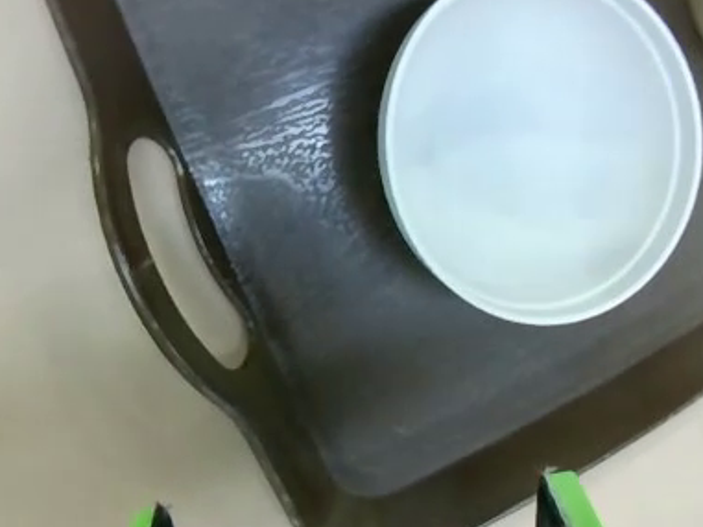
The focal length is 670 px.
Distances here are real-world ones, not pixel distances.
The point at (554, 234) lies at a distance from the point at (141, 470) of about 18.5cm.
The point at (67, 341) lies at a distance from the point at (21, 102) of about 8.6cm.
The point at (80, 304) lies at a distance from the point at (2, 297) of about 2.8cm.
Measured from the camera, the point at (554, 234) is 25.6cm away.
